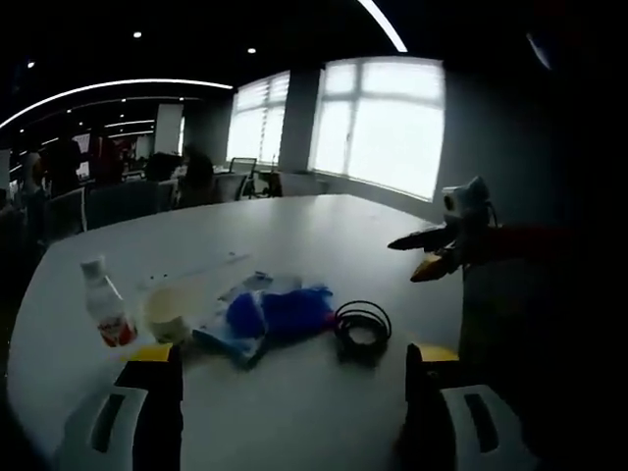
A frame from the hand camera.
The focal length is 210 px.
Is the cup located at (169, 312) less than 31 centimetres from the camera? Reply YES or NO. Answer: YES
In this image, which is closer: point (346, 128) or point (176, 237)? Answer: point (176, 237)
distance camera point (453, 100) Answer: 126.8 centimetres
